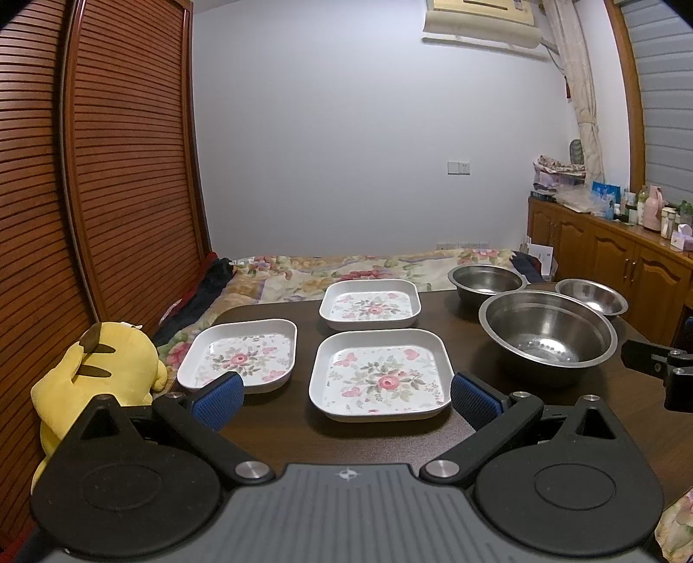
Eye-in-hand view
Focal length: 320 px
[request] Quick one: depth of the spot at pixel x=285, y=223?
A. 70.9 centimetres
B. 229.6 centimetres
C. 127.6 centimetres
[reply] B. 229.6 centimetres
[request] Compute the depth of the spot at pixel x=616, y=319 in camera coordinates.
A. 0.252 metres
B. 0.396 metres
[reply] B. 0.396 metres
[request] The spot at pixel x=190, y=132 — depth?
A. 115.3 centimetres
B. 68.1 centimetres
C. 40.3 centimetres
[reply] A. 115.3 centimetres
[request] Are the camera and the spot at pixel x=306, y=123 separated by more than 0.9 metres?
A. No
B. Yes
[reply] B. Yes
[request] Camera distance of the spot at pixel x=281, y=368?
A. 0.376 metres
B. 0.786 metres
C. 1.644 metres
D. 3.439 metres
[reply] A. 0.376 metres
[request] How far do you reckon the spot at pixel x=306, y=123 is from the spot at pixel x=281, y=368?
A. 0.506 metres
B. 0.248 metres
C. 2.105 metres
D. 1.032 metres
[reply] C. 2.105 metres
